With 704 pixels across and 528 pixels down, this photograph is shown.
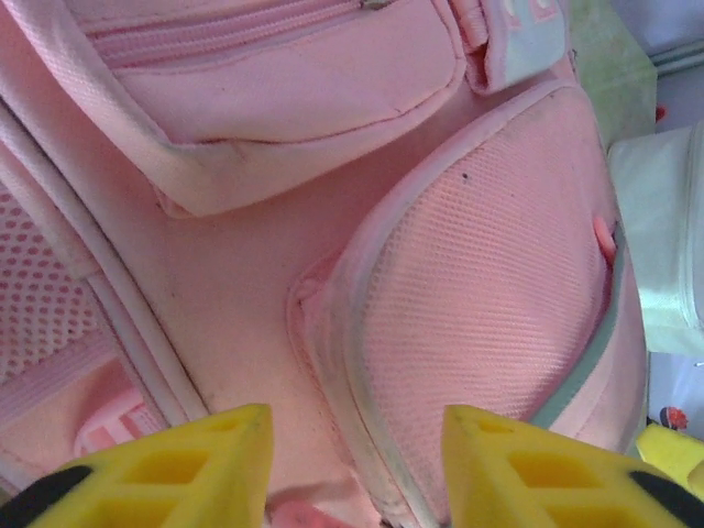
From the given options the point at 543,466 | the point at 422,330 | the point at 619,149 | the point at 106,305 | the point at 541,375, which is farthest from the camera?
the point at 619,149

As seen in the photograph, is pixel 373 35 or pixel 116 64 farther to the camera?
pixel 373 35

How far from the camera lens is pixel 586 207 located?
7.95 inches

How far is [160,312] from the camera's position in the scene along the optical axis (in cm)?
10.0

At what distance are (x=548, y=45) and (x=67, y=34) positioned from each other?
0.614ft

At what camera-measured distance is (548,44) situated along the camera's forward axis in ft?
0.627

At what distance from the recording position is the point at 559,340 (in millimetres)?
161

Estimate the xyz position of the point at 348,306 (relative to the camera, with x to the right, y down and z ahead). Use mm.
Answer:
(-1, 10, 106)

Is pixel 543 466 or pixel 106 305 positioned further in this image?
pixel 106 305

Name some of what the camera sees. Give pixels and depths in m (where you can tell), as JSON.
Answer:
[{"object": "mesh pocket", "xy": [484, 319]}, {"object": "flapped pocket", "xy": [286, 99], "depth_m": 0.105}, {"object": "student bag", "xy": [275, 253], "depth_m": 0.118}]

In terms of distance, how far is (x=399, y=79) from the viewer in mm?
127

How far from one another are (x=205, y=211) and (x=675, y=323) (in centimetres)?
49.8

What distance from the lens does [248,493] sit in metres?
0.076

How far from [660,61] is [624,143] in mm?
271

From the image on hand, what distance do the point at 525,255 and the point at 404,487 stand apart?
8.8cm

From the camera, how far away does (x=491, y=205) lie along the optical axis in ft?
0.471

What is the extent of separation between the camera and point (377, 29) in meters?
0.127

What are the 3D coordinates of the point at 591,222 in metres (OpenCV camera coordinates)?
(0.113, -0.019, 0.203)
